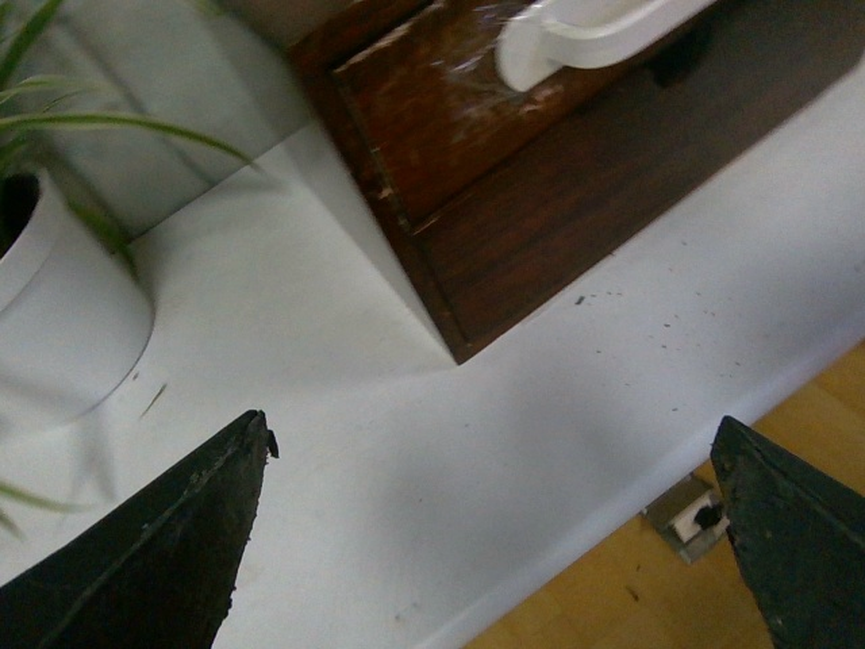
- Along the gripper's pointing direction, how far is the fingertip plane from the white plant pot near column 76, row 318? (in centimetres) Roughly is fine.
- That'd be 26 cm.
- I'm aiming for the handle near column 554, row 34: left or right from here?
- Right for the handle near column 554, row 34.
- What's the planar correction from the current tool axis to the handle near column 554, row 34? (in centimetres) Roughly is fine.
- Move the gripper 4 cm right and 6 cm up.
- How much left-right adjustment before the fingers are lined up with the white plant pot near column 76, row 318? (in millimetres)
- Roughly 267 mm left.
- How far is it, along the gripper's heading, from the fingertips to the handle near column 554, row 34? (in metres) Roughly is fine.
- The handle near column 554, row 34 is 0.16 m ahead.
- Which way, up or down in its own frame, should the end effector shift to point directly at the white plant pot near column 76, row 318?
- The gripper should go down.
